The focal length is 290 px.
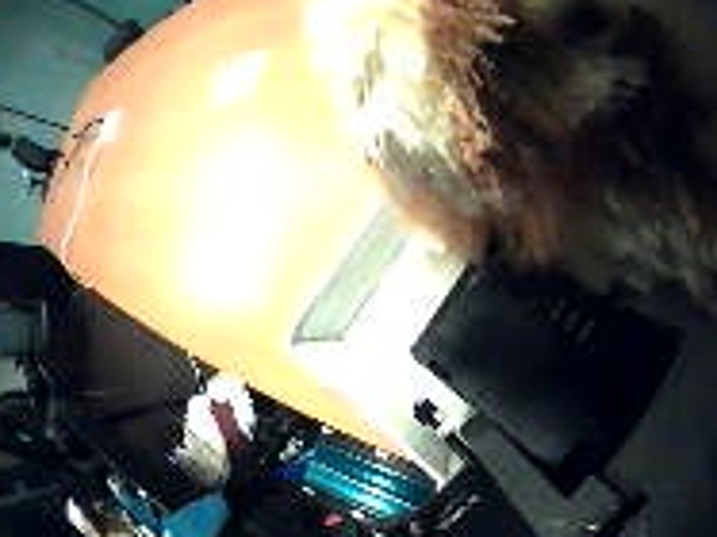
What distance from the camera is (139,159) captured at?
76.3 centimetres

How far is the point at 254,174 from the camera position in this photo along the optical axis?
56.7 cm

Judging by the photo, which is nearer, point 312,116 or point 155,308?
point 312,116

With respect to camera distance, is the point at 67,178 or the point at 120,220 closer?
the point at 120,220

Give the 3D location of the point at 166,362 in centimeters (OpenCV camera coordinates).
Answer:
(-135.7, 63.7, 168.5)

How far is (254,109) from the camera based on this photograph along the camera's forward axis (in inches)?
23.81

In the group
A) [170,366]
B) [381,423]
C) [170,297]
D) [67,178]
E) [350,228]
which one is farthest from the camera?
[170,366]

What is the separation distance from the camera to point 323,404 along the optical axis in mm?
440

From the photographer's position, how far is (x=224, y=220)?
57.7cm

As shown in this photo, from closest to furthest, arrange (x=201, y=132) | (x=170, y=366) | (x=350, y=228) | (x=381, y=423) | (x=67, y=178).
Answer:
(x=381, y=423) → (x=350, y=228) → (x=201, y=132) → (x=67, y=178) → (x=170, y=366)

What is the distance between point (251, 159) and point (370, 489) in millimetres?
695

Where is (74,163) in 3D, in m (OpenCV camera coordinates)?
(-1.502, -0.670, 1.081)

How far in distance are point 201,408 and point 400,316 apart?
1.050 meters

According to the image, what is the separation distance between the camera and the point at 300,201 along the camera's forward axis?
0.518m

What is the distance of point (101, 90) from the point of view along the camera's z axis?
45.34 inches

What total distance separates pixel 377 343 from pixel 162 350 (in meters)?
1.976

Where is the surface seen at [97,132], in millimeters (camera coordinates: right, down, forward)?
(-1224, -743, 1003)

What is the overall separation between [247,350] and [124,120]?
113.3cm

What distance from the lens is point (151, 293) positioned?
632mm

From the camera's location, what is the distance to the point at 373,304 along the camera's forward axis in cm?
43.8

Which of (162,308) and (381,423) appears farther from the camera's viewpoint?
(162,308)

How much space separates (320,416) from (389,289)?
240mm

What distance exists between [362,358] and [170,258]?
21.30 inches
